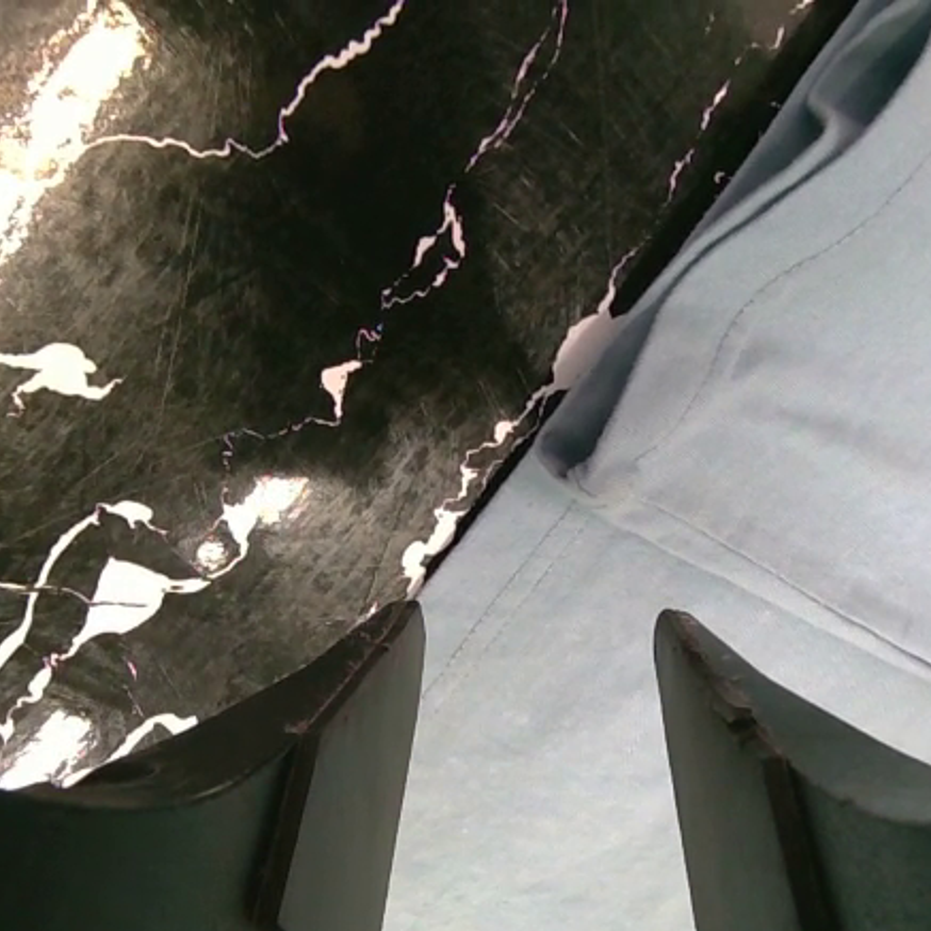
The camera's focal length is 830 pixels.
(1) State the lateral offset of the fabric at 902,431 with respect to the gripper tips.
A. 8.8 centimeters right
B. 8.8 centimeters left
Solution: A
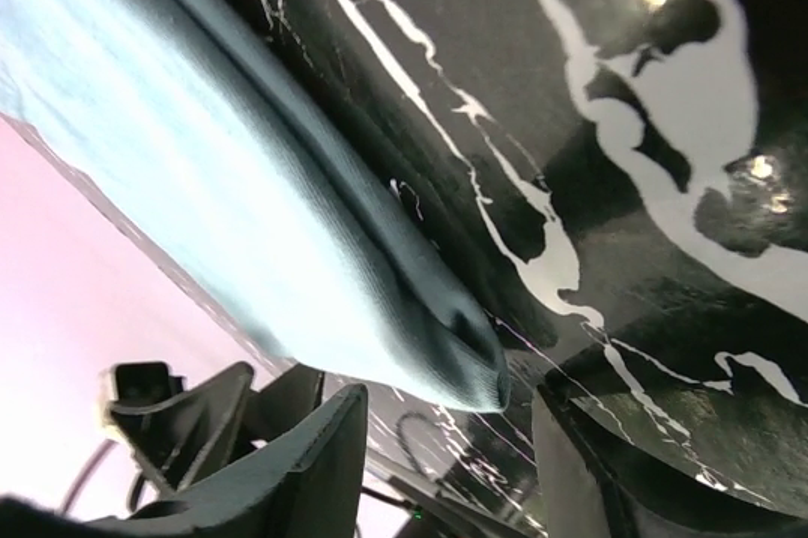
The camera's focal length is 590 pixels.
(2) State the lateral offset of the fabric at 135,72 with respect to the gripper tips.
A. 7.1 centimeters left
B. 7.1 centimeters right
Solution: A
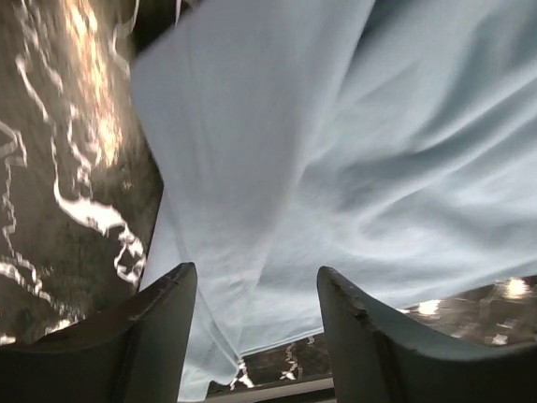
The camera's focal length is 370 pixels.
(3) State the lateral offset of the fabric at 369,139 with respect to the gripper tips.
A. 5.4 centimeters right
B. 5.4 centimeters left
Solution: A
